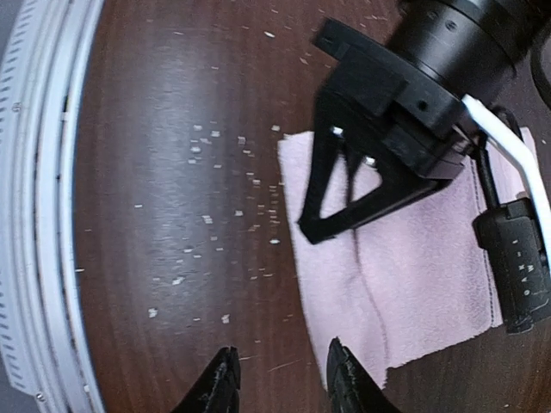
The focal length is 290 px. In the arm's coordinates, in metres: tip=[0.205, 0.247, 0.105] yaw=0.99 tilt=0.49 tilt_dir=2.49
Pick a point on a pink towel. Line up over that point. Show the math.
Pink towel: at (400, 286)
Going straight down, the gripper lands at: (279, 298)
Offset right in the picture ≈ 0.078 m
Offset up in the picture ≈ 0.007 m
Picture right, in the arm's axes = (cos(yaw), sin(yaw)) = (cos(0.99), sin(0.99)) = (0.549, 0.836)
Picture up, in the arm's axes = (-sin(yaw), cos(yaw)) = (-0.836, 0.549)
Move = offset right × picture right + offset up × picture up = 0.078 × (0.549, 0.836) + 0.007 × (-0.836, 0.549) = (0.037, 0.069) m
Goal = tip + move = (0.205, 0.247) + (0.037, 0.069) = (0.242, 0.316) m
Distance to move = √(0.037² + 0.069²) = 0.078 m
Lined up before moving (within 0.02 m)? 0.078 ≥ 0.02, so no
